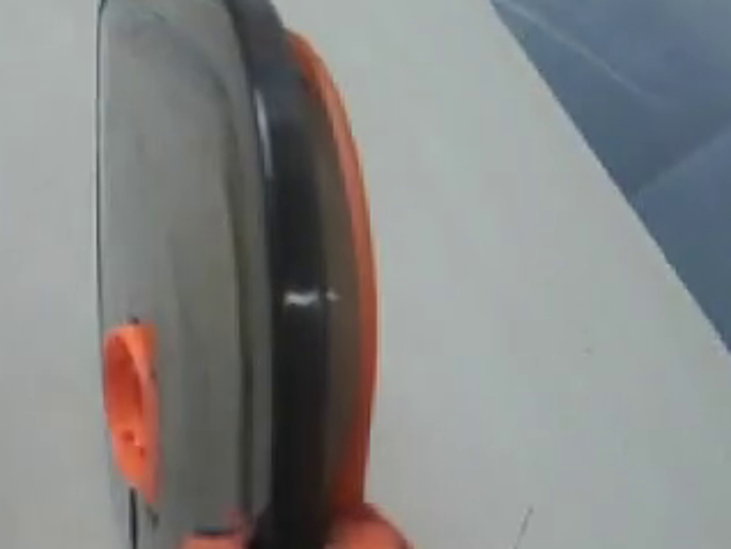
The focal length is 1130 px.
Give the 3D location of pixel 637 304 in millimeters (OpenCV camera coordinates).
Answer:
(107, 12, 456)

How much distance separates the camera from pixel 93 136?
37.2cm

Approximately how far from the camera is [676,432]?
1.438 ft

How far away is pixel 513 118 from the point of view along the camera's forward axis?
1.531 feet

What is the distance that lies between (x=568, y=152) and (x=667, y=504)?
14.6 centimetres

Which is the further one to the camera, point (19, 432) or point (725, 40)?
point (725, 40)

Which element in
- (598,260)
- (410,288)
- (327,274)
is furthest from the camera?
(598,260)

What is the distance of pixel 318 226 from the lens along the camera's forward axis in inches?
4.28

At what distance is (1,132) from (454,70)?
0.616ft

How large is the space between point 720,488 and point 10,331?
26.9 centimetres

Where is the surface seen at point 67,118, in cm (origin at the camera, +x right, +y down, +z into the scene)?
(-9.8, -5.2, 37.0)

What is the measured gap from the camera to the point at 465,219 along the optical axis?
1.419 ft

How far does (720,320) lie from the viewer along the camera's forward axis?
542 millimetres

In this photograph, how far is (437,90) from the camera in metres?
0.453

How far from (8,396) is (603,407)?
0.717ft

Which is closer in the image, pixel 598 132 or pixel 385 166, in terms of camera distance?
pixel 385 166

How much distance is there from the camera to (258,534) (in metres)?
0.108

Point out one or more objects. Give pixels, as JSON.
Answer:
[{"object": "lid", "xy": [254, 313]}]
